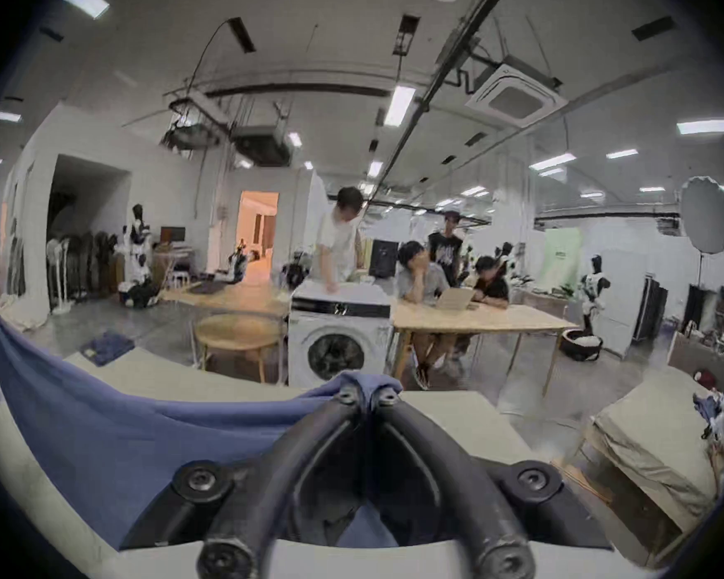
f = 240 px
Which is the far one, the spot at pixel (425,357) or the spot at pixel (224,198)? Answer in a sentence.
Comparing the spot at pixel (224,198) and the spot at pixel (425,357), the more distant object is the spot at pixel (224,198).
I need to know: is the spot at pixel (419,177) nearer the camera than the spot at pixel (527,367) is?
no
Estimate the camera's range to the spot at pixel (514,152). I need it in centimetres. Answer in a sentence.
The picture puts the spot at pixel (514,152) at a depth of 504 cm.
Which of the spot at pixel (240,181) and the spot at pixel (376,204) is the camera farther from? Answer in a sentence.
Of the spot at pixel (240,181) and the spot at pixel (376,204), the more distant from the viewpoint is the spot at pixel (376,204).
